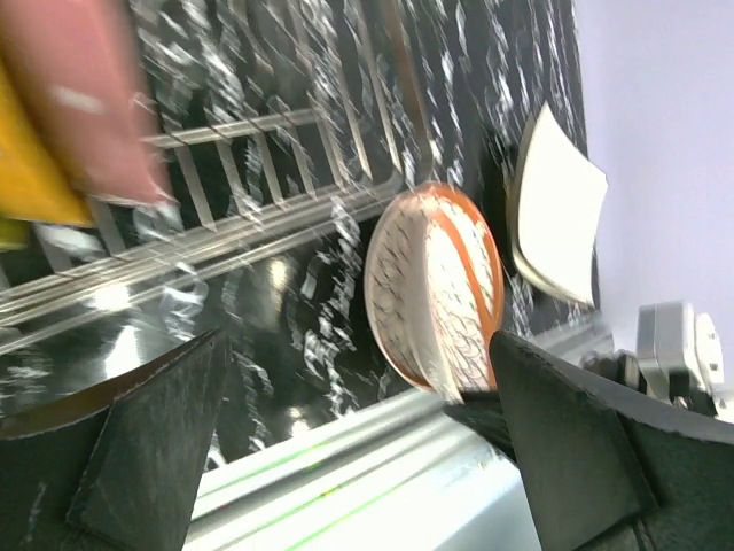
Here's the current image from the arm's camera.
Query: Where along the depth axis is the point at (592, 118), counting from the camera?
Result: approximately 30.8in
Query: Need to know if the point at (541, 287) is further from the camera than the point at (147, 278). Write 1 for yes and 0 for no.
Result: 1
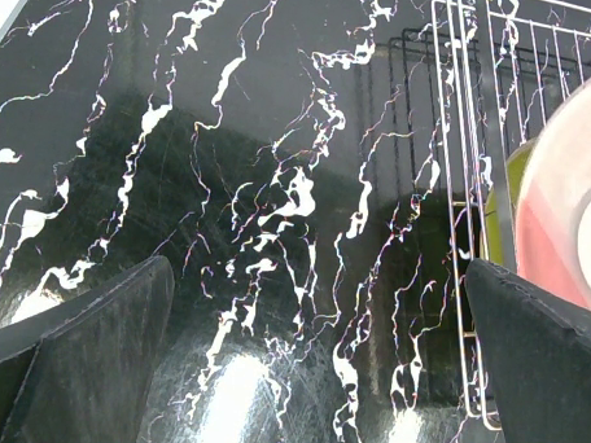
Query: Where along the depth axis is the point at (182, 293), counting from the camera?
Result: approximately 14.3in
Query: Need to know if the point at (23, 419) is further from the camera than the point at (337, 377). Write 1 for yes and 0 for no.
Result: 0
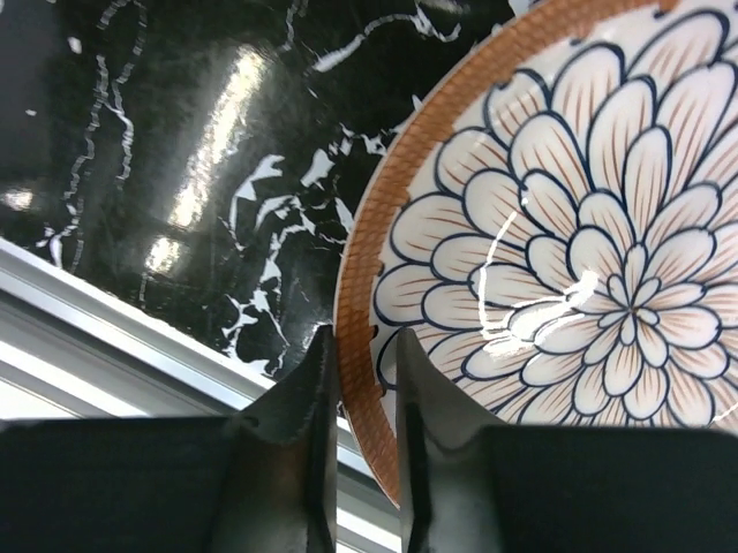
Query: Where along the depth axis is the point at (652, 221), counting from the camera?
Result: approximately 6.2in
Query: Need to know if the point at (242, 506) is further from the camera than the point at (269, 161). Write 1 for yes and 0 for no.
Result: 0
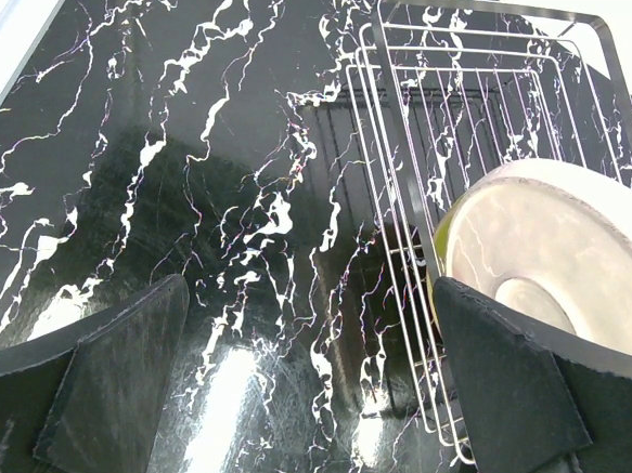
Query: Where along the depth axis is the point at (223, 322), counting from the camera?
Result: approximately 14.2in
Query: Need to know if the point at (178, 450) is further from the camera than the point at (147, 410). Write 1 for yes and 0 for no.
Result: 1
